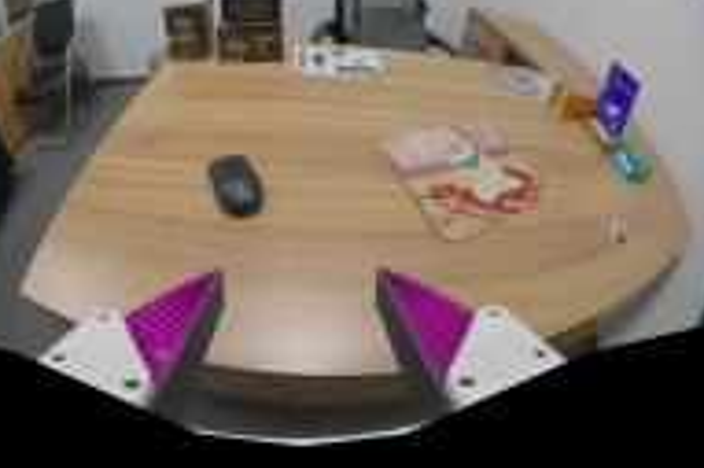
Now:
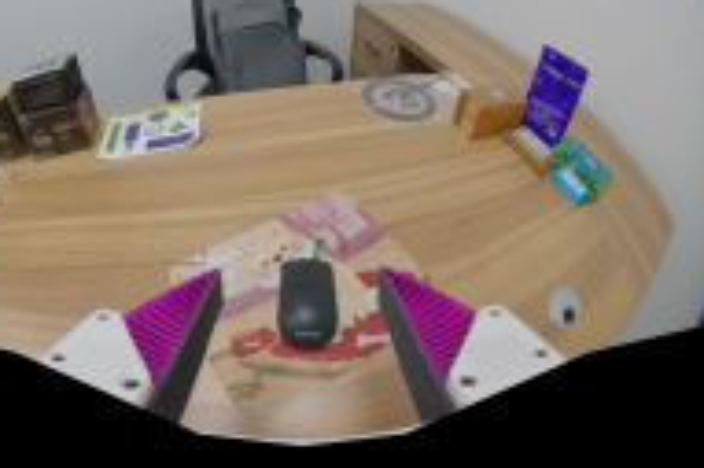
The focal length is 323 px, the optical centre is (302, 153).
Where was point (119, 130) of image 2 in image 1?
[306, 56]
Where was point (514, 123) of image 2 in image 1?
[589, 113]
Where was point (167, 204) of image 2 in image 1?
[365, 106]
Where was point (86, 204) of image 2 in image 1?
[290, 96]
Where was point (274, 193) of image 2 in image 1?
[442, 114]
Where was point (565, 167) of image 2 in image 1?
[620, 151]
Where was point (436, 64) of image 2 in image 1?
[535, 66]
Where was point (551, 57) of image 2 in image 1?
[616, 70]
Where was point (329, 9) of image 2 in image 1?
[442, 9]
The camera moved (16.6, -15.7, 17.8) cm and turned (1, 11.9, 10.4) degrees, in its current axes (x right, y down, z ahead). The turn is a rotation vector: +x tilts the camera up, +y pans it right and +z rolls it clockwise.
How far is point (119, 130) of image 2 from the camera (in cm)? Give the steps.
Match in image 1: (306, 56)
Lens distortion: too large to triangulate
Estimated depth ≈ 54.9 cm
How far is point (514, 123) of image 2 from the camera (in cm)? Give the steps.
Match in image 1: (589, 113)
Lens distortion: too large to triangulate
Estimated depth ≈ 56.0 cm
